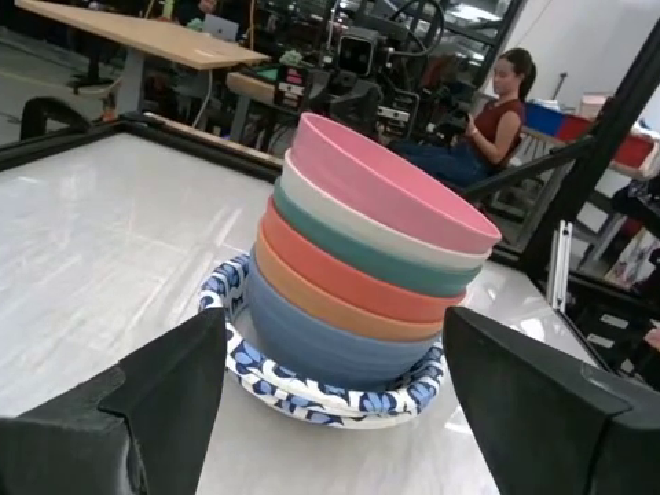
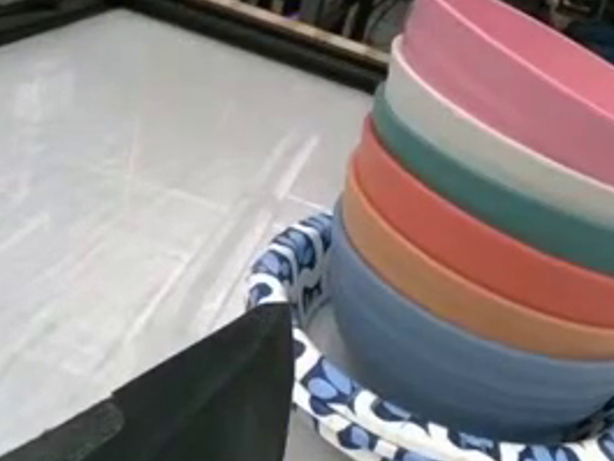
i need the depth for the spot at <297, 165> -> Approx. 23.3 in.
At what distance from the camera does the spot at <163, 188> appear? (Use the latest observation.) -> Approx. 19.5 in.
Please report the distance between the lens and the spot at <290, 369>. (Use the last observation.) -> Approx. 4.1 in.
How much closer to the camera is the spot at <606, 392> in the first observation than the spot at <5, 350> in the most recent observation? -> 10.7 in.
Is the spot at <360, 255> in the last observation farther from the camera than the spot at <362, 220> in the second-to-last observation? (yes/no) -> Yes.
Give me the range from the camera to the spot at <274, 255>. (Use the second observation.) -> Approx. 13.3 in.
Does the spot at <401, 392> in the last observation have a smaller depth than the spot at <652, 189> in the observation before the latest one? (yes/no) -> Yes.
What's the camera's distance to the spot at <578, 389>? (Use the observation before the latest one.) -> Approx. 2.7 in.
